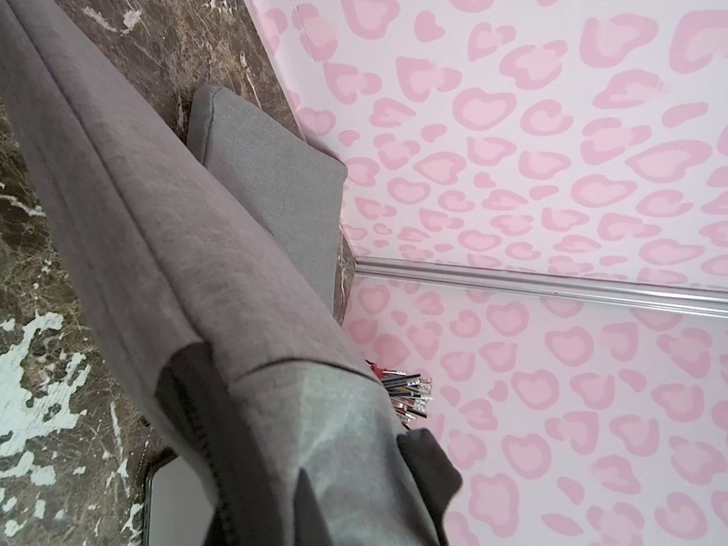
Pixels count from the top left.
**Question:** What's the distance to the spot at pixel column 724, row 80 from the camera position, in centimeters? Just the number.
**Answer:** 52

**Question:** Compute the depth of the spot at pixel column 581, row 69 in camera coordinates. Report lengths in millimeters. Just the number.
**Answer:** 522

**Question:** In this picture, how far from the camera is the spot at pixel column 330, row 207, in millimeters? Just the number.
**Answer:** 629

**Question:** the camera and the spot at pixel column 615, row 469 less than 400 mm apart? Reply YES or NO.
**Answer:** NO

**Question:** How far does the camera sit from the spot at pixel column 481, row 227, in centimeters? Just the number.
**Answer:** 80

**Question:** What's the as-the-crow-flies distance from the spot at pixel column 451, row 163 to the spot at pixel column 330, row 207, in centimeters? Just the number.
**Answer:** 20

